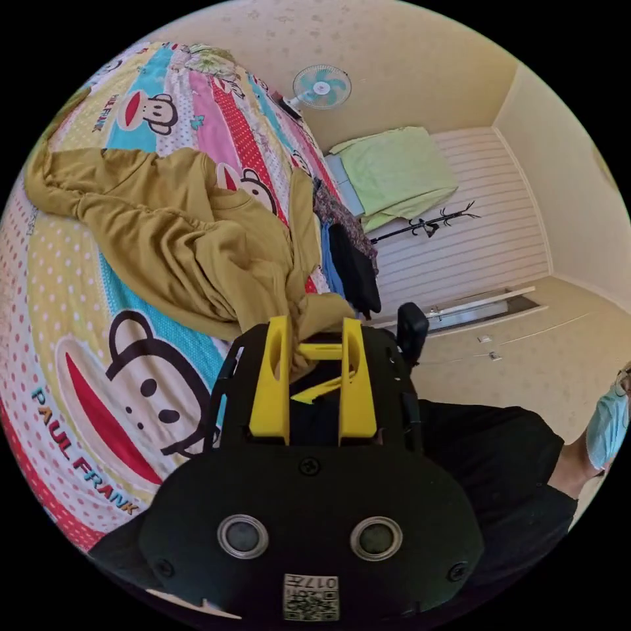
**Question:** Is the camera more than 1 metre away from pixel (x=415, y=263)? Reply YES or NO.
**Answer:** YES.

**Question:** Depth to pixel (x=412, y=257), please. Report lengths in metres. Leave out the unit.
**Answer:** 1.82

**Question:** Work out how far pixel (x=183, y=444) is from the camera's viewpoint. Report lengths in metres. Leave out the unit.
**Answer:** 0.13

